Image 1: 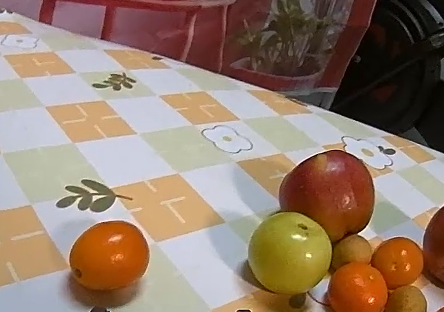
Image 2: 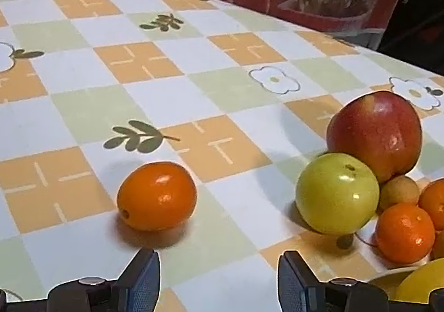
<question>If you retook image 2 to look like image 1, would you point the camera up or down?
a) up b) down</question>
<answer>a</answer>
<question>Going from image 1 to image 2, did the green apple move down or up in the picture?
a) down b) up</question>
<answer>b</answer>
